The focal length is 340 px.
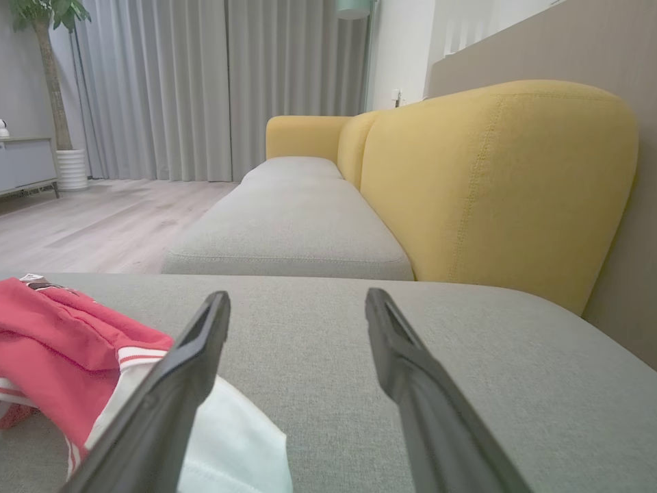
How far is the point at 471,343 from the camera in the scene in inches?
14.52

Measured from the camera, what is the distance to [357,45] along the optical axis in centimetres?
358.9

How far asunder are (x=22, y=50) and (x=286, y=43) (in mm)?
2384

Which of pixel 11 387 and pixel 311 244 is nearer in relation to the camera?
pixel 11 387

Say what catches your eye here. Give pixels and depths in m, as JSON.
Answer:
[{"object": "garment", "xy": [26, 329], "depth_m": 0.220}]

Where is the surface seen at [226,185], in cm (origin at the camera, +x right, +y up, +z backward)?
(-109.9, 66.1, -361.6)

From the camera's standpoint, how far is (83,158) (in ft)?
10.03

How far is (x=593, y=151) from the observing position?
60.0 centimetres

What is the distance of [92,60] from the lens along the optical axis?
3405mm

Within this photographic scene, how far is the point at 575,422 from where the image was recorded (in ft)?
0.90

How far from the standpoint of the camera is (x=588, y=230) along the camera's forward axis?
25.09 inches

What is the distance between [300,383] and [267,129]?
297.7 centimetres

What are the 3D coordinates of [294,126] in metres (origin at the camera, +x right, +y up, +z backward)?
(-0.294, 1.017, -2.942)

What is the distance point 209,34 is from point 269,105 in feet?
2.92

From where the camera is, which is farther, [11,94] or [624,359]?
[11,94]

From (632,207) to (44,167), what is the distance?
3.48 meters

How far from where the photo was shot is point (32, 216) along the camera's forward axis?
2146mm

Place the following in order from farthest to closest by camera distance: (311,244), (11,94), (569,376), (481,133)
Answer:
1. (11,94)
2. (311,244)
3. (481,133)
4. (569,376)
